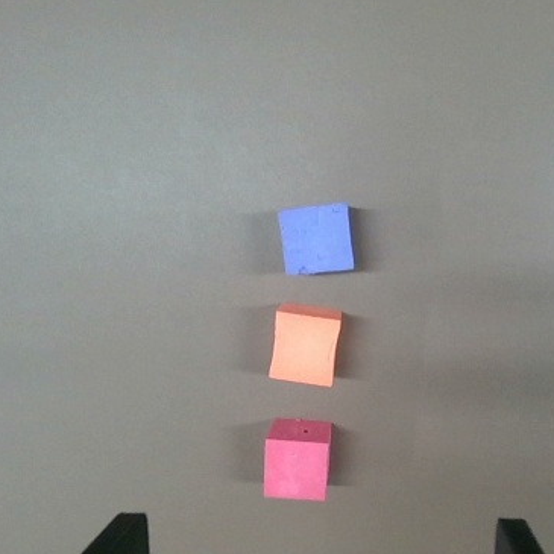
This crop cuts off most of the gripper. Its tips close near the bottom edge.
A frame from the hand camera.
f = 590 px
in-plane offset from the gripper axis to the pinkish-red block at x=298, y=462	0.049 m to the left and 0.098 m down
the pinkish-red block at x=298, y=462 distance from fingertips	0.402 m
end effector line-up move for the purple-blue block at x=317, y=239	0.028 m to the left and 0.111 m up
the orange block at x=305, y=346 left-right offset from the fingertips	0.040 m to the left
